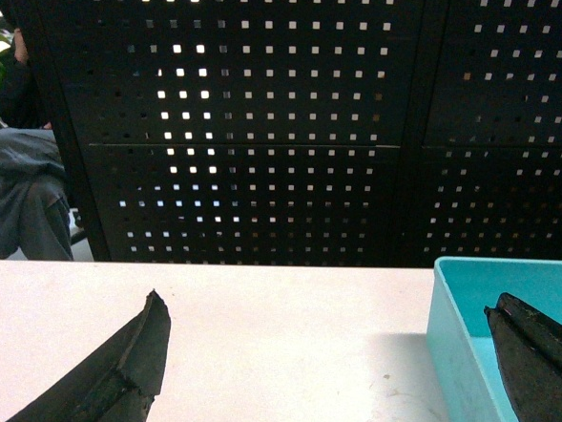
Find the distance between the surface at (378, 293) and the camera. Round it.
The depth is 0.49 m.
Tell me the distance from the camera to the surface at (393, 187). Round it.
Close to 0.75 m.
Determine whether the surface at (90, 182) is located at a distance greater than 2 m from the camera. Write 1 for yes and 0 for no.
0
